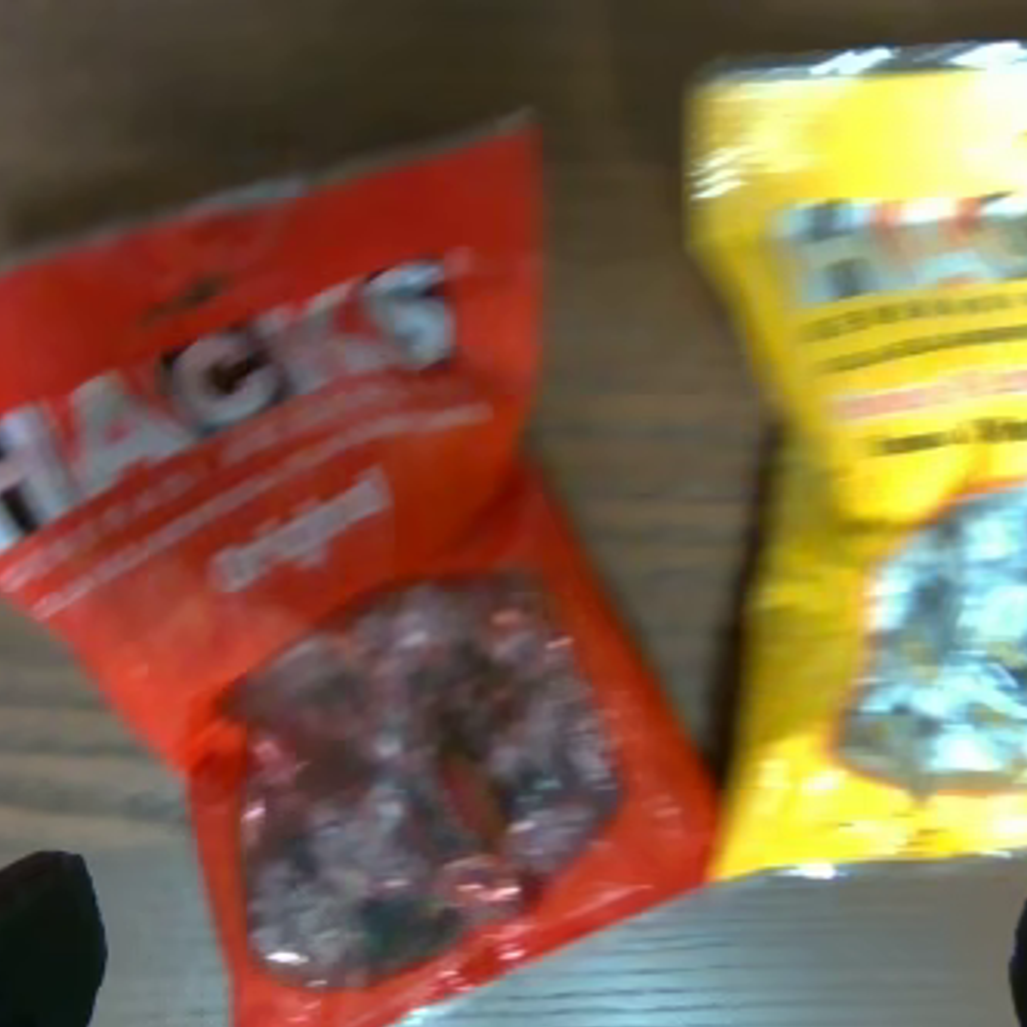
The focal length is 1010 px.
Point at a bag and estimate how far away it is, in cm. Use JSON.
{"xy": [189, 427], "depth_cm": 15.9}
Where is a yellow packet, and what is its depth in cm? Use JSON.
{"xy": [1006, 214], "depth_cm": 17.3}
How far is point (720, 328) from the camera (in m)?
0.214
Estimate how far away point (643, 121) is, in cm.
20.8
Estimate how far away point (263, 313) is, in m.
0.166
